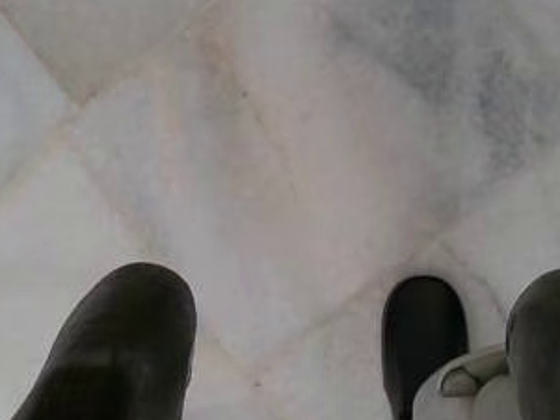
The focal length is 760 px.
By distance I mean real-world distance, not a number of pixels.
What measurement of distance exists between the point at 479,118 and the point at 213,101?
224 millimetres

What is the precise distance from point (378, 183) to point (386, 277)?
0.262 feet

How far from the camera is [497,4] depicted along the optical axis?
2.076ft

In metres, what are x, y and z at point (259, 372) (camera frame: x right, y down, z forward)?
(-0.018, 0.139, 0.639)

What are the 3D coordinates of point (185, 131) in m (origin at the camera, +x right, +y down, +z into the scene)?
(-0.082, -0.068, 0.657)

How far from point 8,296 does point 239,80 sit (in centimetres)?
27.8

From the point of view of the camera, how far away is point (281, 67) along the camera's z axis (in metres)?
0.651

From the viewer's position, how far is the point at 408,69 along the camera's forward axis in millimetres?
639

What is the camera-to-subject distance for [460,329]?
60.5cm

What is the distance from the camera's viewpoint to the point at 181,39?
0.662 m

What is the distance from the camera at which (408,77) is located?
63.8 cm

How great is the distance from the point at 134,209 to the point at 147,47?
0.457 ft

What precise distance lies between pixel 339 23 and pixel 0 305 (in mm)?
384

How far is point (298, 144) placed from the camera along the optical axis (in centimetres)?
64.6

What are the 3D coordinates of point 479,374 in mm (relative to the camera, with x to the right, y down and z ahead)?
(97, 80, 362)

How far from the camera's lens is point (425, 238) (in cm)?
63.0

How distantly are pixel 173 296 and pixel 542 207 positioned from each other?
0.573m

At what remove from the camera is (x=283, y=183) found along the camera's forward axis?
0.646 meters
